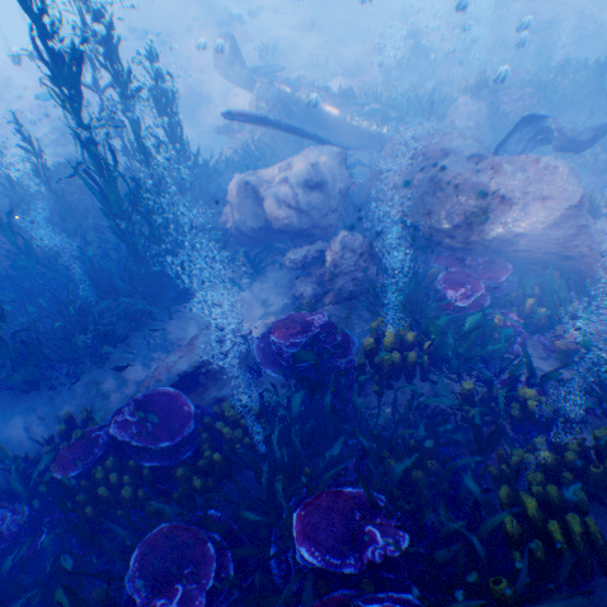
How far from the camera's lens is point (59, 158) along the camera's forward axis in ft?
63.9

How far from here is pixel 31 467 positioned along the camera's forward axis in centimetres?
650

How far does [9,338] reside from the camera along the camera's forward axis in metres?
8.22

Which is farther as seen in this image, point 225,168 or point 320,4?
point 320,4

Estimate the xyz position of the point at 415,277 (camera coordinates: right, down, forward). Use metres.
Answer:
(2.30, -0.50, 8.37)

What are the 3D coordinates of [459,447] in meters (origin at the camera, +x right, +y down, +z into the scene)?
(2.14, 2.00, 5.48)

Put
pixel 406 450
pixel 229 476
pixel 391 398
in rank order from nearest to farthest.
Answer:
1. pixel 406 450
2. pixel 229 476
3. pixel 391 398

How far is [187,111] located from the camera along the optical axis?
25.0m

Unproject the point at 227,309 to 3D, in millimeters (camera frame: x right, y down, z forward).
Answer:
(-1813, 169, 9737)

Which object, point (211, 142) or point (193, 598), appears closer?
point (193, 598)

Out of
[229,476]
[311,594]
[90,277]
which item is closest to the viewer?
[311,594]

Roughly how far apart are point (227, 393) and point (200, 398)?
0.56 metres

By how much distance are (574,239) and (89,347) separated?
29.9 ft

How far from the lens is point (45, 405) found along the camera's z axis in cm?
722

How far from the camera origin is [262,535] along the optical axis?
4459mm

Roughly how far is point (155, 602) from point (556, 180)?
875 cm

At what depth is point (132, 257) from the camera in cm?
911

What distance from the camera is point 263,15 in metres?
37.1

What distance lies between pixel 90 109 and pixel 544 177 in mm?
24904

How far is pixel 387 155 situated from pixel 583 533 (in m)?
9.77

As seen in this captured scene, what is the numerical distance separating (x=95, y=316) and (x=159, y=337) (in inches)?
50.6

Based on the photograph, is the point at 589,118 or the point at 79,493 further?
the point at 589,118

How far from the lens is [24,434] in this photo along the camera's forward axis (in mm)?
6869
